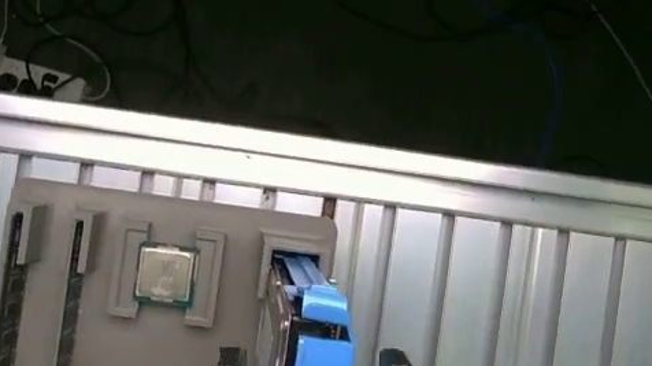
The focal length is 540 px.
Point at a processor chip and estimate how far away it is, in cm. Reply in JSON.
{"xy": [166, 274], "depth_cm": 33.1}
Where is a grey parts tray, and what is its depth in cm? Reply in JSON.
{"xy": [78, 215], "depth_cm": 32.0}
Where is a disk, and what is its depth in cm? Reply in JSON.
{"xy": [278, 336], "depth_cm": 21.4}
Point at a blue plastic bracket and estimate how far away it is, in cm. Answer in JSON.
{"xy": [319, 351], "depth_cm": 19.5}
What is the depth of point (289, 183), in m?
0.357
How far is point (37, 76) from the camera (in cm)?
116.0
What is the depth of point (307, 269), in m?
0.272
